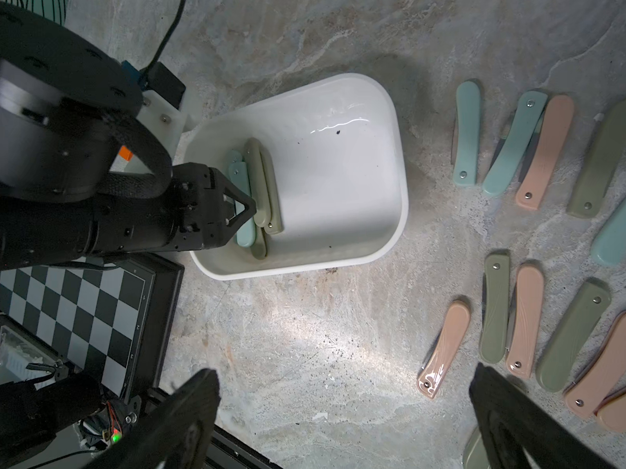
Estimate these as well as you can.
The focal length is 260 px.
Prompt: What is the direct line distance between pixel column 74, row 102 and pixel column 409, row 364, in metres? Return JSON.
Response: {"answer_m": 0.320}

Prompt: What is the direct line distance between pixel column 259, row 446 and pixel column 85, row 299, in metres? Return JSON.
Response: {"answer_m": 0.322}

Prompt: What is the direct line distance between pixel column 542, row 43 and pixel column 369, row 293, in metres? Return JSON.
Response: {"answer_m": 0.281}

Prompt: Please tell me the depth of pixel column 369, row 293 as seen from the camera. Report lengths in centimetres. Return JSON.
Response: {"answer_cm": 29.3}

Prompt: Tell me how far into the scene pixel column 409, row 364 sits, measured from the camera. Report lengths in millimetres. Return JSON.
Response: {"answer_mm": 279}

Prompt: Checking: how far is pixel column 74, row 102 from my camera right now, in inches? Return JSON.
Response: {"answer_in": 5.2}

